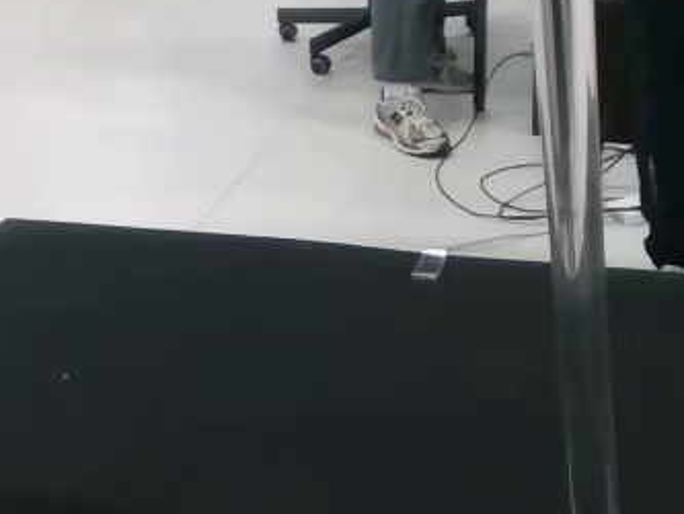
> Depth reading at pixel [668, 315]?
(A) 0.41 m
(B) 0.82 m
(B)
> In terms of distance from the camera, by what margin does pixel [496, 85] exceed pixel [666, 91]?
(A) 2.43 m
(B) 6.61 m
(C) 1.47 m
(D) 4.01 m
(C)
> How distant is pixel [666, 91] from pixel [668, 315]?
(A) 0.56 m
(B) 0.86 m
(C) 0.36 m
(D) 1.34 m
(D)
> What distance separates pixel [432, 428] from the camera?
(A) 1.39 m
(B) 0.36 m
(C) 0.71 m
(C)
